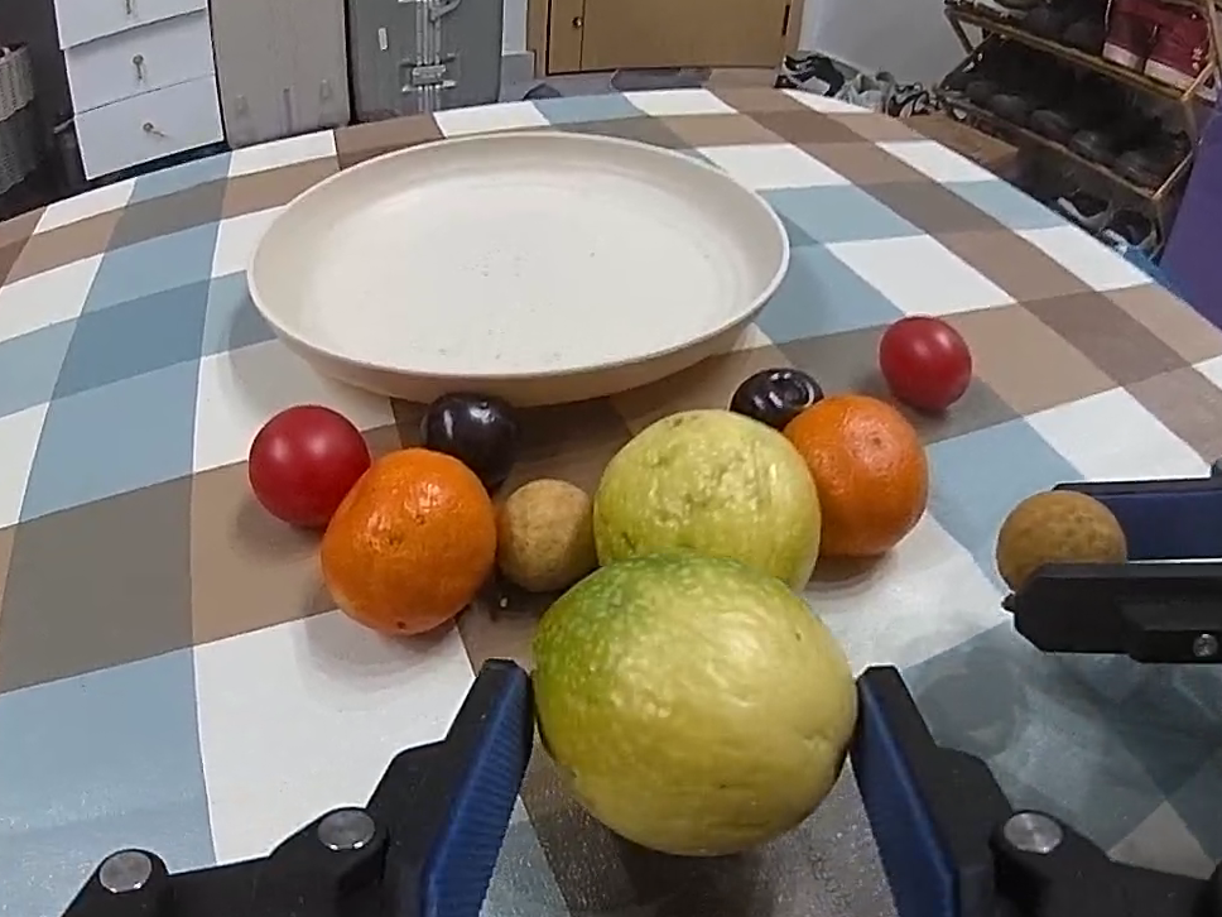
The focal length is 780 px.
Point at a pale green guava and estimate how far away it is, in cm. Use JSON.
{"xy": [708, 499], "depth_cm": 14.7}
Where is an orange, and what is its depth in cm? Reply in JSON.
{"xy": [409, 541], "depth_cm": 14.8}
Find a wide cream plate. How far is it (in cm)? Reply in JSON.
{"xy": [519, 269], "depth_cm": 28.6}
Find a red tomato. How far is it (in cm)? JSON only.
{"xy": [308, 465], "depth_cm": 17.1}
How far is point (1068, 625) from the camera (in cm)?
13.7
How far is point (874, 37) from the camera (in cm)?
206.3
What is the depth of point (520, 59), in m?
1.99
